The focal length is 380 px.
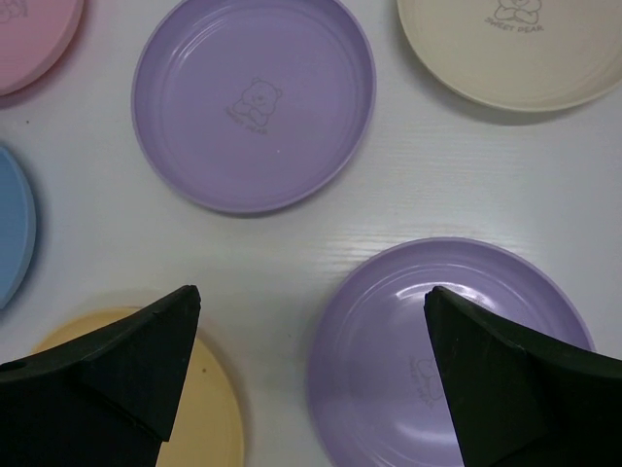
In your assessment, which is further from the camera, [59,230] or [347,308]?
[59,230]

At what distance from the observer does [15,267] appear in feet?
1.065

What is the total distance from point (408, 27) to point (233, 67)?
149mm

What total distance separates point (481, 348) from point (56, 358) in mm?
100

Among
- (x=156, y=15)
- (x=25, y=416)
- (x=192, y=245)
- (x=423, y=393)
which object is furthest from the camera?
(x=156, y=15)

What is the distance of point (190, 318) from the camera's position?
0.138 m

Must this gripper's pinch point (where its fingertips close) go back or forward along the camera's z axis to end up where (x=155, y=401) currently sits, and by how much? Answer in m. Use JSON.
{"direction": "back", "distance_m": 0.041}

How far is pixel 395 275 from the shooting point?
0.285m

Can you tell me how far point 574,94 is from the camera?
292 mm

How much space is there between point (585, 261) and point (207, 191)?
0.983 feet

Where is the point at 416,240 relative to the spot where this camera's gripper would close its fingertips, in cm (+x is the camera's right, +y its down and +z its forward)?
(7.4, -2.0, 12.8)

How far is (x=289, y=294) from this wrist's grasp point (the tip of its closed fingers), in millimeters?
159

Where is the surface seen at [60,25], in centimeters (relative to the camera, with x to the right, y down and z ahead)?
(-23.9, -19.7, 35.1)

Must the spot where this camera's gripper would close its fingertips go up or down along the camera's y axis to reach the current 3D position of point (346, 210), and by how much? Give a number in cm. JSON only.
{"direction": "up", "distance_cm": 4.4}

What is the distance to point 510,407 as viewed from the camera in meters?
0.085

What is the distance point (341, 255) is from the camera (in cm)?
30.3

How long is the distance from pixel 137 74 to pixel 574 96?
34.9 cm

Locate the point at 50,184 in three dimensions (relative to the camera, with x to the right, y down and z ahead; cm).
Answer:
(-24.0, -4.8, 33.9)

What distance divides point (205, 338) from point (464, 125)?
0.879 ft

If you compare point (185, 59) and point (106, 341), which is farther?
point (185, 59)

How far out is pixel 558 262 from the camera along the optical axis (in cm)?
28.5

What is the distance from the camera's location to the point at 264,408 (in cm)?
29.7

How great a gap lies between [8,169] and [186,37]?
197 mm

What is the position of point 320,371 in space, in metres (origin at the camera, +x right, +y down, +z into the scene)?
(0.001, 0.098, 0.281)

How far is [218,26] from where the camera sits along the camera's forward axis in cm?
33.5

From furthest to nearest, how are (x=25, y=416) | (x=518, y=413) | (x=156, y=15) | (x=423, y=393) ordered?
(x=156, y=15), (x=423, y=393), (x=518, y=413), (x=25, y=416)

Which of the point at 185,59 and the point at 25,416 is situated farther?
the point at 185,59
